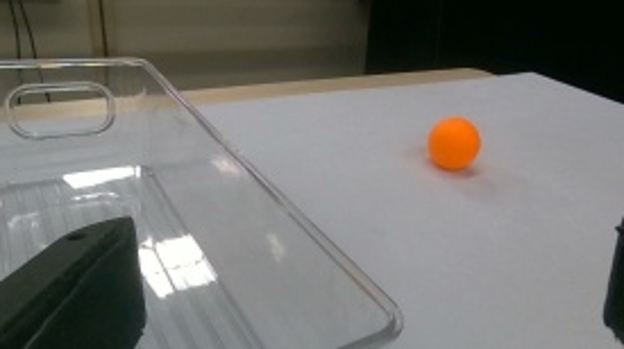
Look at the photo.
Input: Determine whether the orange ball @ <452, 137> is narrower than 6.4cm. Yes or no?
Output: Yes.
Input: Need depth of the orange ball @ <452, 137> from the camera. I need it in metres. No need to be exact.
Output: The orange ball @ <452, 137> lies at roughly 0.37m from the camera.
